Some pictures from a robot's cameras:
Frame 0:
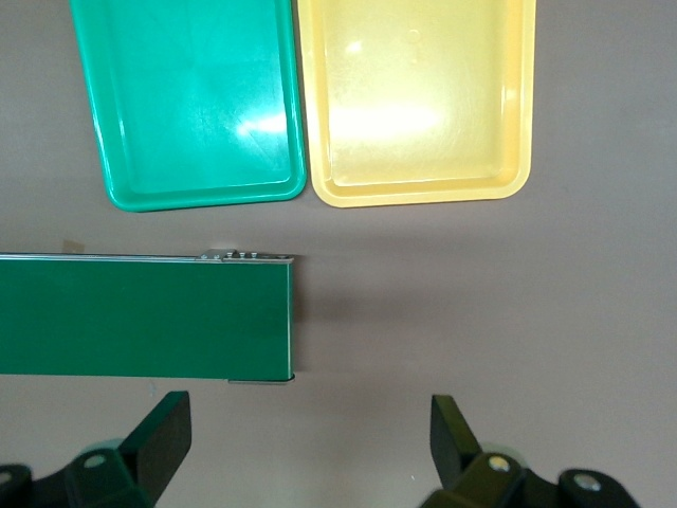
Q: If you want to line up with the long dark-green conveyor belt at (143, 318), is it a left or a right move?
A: left
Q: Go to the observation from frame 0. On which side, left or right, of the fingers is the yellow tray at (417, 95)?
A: right
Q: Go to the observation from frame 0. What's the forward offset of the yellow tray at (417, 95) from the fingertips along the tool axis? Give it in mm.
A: roughly 364 millimeters
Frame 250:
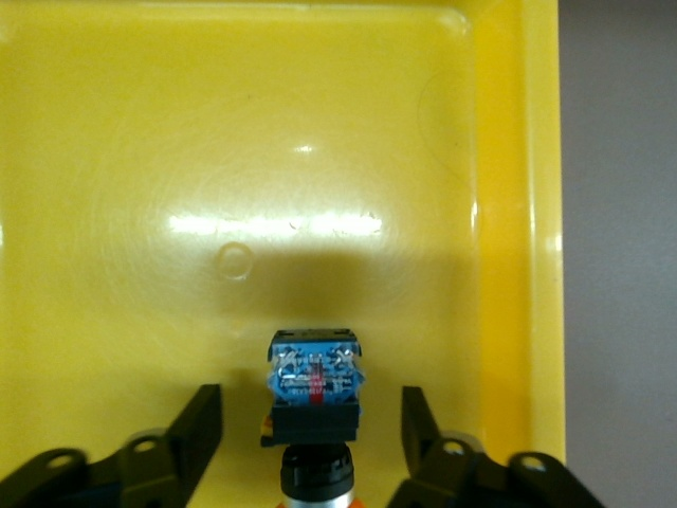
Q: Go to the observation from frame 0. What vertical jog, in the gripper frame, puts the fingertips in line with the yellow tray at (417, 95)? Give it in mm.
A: 216 millimeters up
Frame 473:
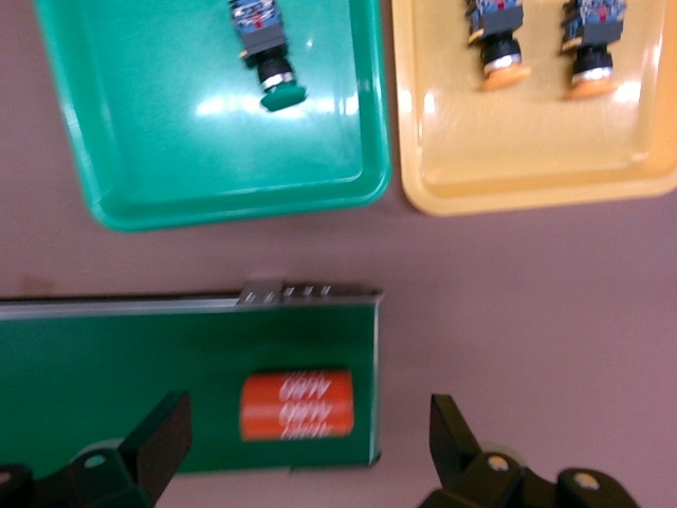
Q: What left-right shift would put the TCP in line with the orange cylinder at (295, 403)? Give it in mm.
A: 23 millimeters left
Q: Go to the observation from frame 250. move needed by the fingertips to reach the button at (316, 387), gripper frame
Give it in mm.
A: 1 millimeter right, 12 millimeters up and 10 millimeters back
